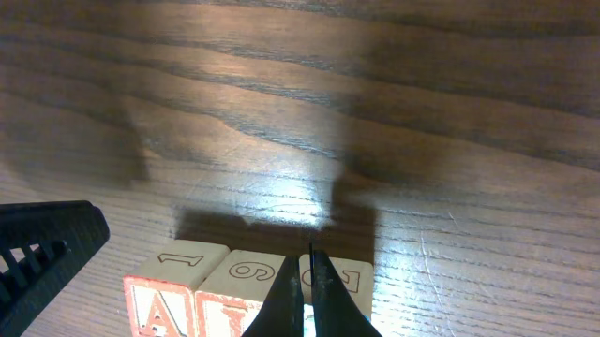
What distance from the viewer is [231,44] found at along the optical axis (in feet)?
0.369

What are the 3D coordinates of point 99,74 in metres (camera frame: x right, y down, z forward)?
(-0.085, -0.040, 0.130)

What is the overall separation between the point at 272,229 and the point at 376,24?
0.085 m

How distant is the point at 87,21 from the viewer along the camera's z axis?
0.413ft

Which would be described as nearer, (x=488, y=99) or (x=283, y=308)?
(x=283, y=308)

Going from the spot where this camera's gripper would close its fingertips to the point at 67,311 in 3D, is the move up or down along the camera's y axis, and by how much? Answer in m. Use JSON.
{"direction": "down", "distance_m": 0.048}

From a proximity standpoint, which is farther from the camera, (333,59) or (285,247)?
(285,247)

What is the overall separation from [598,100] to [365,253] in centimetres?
8.6

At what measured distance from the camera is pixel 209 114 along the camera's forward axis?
4.78 inches

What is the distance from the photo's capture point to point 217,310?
0.342 ft

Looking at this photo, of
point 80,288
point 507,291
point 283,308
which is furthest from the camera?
point 80,288

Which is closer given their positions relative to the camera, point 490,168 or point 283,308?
point 283,308

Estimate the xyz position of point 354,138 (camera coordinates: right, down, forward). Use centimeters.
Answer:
(2.1, -1.0, 10.9)

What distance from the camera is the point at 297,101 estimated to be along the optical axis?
111 millimetres

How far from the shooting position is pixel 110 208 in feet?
0.480

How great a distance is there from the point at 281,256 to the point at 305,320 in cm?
3.3

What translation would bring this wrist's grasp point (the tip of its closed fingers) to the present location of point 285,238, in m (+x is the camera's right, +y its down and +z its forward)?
(-0.005, -0.006, 0.031)

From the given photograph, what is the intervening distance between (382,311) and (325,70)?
96 millimetres

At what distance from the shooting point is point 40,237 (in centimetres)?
10.1

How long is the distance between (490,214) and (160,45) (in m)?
0.137

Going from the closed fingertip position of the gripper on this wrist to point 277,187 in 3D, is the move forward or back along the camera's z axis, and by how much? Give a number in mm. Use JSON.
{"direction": "forward", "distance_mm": 26}

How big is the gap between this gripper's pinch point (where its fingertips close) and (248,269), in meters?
0.029

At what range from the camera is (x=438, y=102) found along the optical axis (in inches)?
3.91

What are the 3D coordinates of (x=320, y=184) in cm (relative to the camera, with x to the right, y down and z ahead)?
(0.9, 0.7, 11.6)

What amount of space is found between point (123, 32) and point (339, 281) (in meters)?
0.126

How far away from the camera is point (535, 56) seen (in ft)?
0.294

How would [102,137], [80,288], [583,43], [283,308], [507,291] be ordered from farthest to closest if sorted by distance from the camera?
[80,288]
[102,137]
[507,291]
[583,43]
[283,308]
